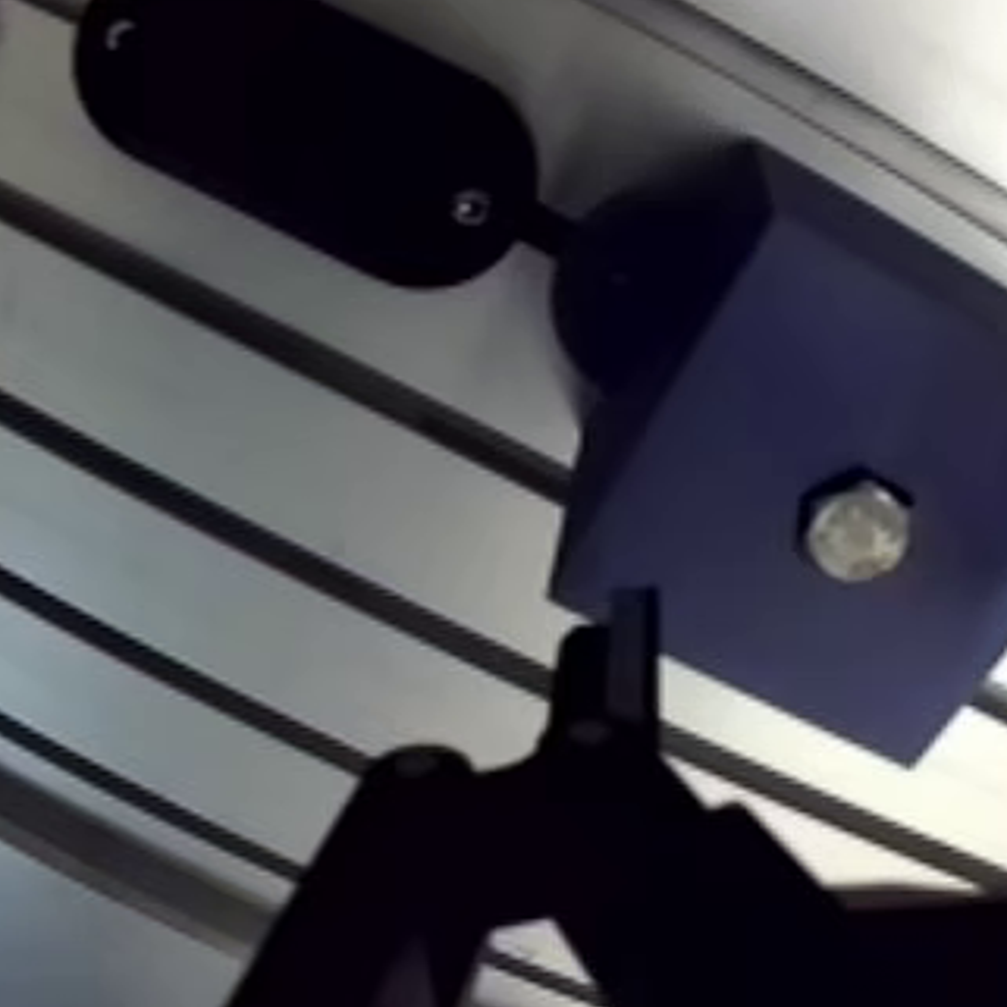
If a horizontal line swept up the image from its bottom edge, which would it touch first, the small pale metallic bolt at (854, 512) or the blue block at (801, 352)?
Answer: the small pale metallic bolt
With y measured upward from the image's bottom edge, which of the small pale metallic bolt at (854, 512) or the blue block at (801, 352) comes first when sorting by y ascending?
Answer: the small pale metallic bolt
